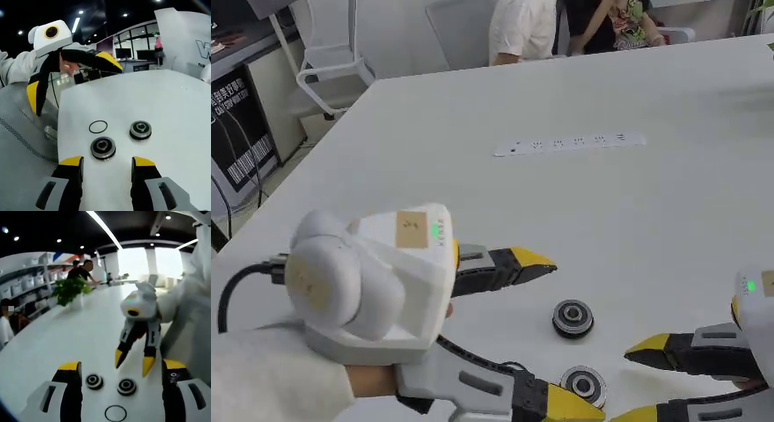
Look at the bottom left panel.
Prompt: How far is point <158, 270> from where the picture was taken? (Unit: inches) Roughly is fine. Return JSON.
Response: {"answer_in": 152}

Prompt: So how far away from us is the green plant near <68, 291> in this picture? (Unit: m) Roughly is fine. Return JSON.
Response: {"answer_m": 0.70}

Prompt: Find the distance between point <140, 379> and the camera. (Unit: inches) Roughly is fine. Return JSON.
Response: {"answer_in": 7}

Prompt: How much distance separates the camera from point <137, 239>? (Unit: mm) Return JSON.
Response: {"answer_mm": 2983}

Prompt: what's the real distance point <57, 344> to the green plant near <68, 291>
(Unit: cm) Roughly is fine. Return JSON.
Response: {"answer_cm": 46}

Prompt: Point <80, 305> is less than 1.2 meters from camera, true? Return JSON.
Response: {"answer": true}

